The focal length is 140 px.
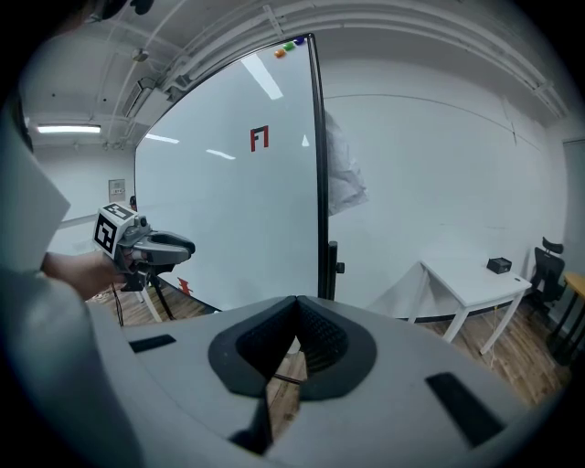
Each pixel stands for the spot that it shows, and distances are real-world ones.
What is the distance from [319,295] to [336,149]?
0.341m

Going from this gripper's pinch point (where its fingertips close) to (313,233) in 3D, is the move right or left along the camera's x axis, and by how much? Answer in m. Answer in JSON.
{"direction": "right", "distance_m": 0.048}

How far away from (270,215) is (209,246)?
0.829 ft

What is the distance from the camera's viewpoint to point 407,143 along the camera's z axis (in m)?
0.665

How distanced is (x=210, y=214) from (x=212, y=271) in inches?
8.08

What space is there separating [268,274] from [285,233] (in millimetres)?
129

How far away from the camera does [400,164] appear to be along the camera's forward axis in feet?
2.359

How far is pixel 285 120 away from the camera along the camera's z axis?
0.257 metres

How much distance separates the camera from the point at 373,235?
2.990ft

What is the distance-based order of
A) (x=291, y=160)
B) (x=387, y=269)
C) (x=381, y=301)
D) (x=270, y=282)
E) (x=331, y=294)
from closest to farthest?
(x=291, y=160) → (x=331, y=294) → (x=270, y=282) → (x=387, y=269) → (x=381, y=301)

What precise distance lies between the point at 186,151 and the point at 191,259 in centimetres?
40.0

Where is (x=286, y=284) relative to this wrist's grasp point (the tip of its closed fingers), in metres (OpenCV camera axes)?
(-0.015, 0.088, 0.240)

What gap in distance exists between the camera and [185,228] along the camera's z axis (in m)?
0.437

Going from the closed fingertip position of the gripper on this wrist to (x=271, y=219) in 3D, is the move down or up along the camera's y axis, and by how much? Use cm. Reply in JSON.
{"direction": "up", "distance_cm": 7.9}

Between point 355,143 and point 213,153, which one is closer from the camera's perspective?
point 213,153

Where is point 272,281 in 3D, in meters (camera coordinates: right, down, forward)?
(-0.060, 0.136, 0.357)

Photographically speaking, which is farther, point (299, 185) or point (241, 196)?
point (241, 196)

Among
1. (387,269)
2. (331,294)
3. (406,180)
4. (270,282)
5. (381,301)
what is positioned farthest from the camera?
(381,301)

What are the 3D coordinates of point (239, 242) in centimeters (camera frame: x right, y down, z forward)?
(-15.1, 3.2, 36.2)

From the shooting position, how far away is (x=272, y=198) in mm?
307

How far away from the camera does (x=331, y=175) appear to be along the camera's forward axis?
0.926 ft

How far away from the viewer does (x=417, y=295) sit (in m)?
1.011

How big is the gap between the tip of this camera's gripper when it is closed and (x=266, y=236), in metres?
0.238

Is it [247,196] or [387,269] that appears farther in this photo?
[387,269]

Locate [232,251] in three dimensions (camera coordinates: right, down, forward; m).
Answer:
(-0.181, 0.061, 0.378)

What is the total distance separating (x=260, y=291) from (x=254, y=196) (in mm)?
268

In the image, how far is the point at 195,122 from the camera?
1.083 ft
